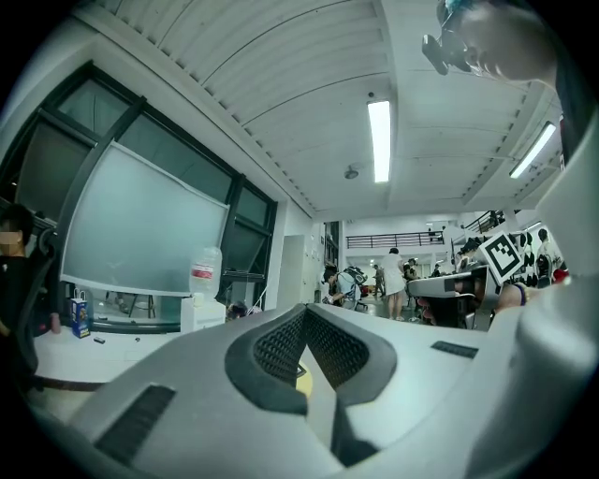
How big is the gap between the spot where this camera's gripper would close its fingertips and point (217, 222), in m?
1.897

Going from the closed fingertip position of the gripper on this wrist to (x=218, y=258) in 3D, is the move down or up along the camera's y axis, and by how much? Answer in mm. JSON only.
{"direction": "down", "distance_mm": 129}

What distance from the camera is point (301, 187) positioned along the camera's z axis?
2.679 m

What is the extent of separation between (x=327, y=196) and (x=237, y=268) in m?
2.214

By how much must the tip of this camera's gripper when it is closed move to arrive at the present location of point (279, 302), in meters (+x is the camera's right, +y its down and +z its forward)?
(-0.333, 0.984, 2.001)

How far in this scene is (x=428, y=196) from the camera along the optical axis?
2243 millimetres

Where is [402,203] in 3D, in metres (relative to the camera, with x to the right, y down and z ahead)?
(2.217, -0.731, 2.619)

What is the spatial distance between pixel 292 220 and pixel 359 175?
57.35 inches

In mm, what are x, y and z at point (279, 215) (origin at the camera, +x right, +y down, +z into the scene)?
(-382, -404, 2596)

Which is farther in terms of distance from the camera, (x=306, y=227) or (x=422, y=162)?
(x=306, y=227)

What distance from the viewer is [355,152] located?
1723 millimetres

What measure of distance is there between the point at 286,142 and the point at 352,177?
992mm

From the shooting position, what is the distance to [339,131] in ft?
4.724

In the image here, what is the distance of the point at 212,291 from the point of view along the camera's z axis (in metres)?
1.014

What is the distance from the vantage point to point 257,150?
5.747 ft

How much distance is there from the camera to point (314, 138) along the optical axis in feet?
5.250

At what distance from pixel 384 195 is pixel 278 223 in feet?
7.168

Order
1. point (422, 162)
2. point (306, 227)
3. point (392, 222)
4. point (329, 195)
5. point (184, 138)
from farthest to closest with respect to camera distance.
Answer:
point (392, 222) > point (306, 227) > point (329, 195) > point (422, 162) > point (184, 138)

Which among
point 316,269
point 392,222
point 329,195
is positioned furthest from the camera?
point 392,222

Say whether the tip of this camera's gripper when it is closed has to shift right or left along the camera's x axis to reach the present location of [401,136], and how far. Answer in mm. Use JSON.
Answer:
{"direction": "right", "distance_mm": 1215}

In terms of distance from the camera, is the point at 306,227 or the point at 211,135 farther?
the point at 306,227

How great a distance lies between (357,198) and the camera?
110.88 inches

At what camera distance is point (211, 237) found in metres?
1.591

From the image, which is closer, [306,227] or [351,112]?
[351,112]

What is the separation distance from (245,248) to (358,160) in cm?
220.2

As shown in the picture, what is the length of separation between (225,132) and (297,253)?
6.283 feet

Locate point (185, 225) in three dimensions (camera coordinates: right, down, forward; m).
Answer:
(-1.235, -0.123, 1.289)
